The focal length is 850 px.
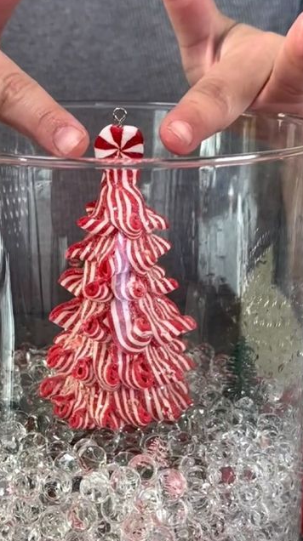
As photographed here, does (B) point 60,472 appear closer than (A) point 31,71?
Yes

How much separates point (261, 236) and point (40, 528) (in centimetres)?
15

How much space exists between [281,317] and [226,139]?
4.1 inches

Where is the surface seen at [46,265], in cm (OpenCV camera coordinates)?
(-4, 0, 35)

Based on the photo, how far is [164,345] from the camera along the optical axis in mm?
355

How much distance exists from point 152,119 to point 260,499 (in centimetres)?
21

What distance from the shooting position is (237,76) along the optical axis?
41 centimetres

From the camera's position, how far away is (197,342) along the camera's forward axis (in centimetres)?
39

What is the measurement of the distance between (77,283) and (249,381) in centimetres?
9

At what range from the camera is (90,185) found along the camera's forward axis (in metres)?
0.32

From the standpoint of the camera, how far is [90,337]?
35 cm

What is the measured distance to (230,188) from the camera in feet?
1.10

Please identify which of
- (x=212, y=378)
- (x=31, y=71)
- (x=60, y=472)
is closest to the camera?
(x=60, y=472)

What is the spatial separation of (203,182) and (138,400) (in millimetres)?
94

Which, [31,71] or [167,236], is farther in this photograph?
[31,71]

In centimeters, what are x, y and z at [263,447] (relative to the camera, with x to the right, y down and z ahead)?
(5, 8, 36)

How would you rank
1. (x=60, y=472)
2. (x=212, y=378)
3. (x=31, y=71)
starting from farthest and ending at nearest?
(x=31, y=71) > (x=212, y=378) > (x=60, y=472)

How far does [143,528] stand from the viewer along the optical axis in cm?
32

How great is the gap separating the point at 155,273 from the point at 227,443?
8 centimetres

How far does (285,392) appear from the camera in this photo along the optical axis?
0.38 m

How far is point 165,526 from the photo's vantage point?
326mm

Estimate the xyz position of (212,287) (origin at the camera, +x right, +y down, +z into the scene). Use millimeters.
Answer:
(26, 7, 364)

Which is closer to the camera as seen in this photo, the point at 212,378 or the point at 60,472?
the point at 60,472
